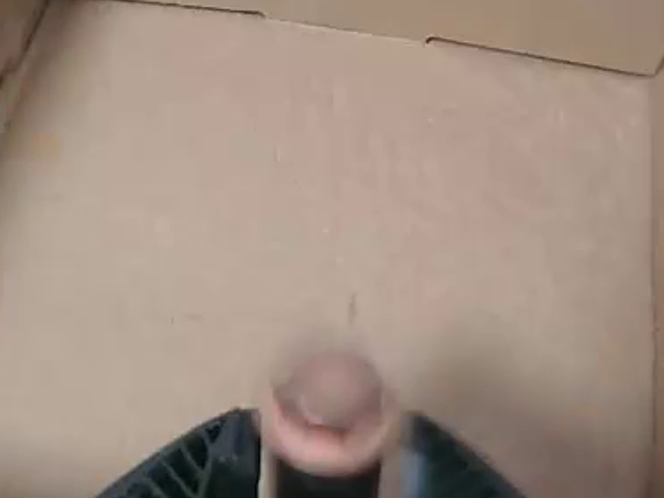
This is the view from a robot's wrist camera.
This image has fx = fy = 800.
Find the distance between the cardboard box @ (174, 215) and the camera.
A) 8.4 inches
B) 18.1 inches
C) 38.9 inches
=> A) 8.4 inches
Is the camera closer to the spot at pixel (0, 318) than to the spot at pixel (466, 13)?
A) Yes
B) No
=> A) Yes
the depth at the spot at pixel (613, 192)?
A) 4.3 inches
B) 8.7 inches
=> B) 8.7 inches
